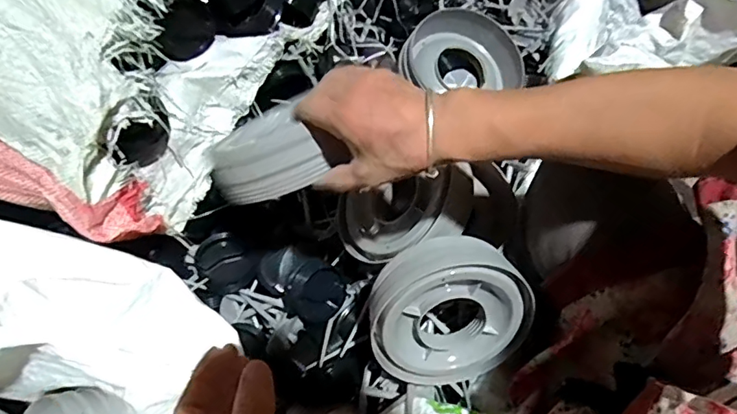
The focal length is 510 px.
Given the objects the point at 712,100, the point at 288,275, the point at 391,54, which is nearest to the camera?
the point at 712,100

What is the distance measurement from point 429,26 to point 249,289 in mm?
433

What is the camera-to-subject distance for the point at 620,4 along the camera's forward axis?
88.3cm

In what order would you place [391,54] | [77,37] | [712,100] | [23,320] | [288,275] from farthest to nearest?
[391,54] → [288,275] → [77,37] → [23,320] → [712,100]

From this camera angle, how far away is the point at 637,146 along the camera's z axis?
331mm

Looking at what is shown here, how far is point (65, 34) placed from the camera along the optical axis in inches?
18.33

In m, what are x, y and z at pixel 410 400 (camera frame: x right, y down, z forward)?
(0.045, 0.205, 0.540)

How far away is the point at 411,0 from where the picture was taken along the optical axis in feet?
2.67

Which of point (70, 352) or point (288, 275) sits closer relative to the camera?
point (70, 352)

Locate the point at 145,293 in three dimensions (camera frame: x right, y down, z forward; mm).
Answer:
(-209, 81, 482)

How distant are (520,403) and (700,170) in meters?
0.32

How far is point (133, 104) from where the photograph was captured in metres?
0.50

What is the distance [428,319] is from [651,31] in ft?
1.53

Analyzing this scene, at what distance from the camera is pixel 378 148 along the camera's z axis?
36.7cm

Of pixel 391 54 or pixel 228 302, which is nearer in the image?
pixel 228 302

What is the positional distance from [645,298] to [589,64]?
12.27 inches

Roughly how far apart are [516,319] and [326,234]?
0.832 feet

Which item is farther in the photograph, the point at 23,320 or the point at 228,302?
the point at 228,302

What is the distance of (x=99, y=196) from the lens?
19.55 inches

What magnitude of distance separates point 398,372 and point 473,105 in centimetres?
29.2

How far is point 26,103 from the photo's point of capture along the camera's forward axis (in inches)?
18.08

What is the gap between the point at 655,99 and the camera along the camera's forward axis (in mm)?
328

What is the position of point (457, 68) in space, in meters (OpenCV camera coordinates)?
(0.127, -0.196, 0.720)
